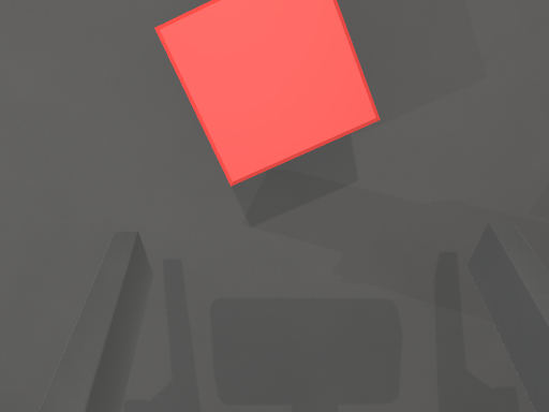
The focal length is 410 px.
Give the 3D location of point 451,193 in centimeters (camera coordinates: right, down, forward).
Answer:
(5.5, -0.4, 12.6)

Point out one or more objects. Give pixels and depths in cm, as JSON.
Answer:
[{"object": "block", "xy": [268, 78], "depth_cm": 8.2}]

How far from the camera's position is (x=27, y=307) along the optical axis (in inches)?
5.15

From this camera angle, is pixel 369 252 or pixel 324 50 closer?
pixel 324 50

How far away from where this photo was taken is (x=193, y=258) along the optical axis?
0.421ft

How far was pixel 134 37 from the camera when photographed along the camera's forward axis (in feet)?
0.37

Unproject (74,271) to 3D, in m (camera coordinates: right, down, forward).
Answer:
(-0.063, 0.021, 0.128)

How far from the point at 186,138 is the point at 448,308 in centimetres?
10.1

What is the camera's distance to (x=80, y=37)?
0.11m

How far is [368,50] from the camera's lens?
0.12m

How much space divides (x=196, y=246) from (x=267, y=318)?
0.03m

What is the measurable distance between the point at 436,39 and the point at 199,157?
0.07 metres

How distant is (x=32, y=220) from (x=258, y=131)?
0.08m

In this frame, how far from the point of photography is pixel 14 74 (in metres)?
0.11

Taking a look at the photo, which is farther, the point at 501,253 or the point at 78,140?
the point at 78,140

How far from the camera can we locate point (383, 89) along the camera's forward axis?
117mm

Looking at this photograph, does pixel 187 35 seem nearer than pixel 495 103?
Yes

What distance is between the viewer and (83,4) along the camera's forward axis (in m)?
0.11
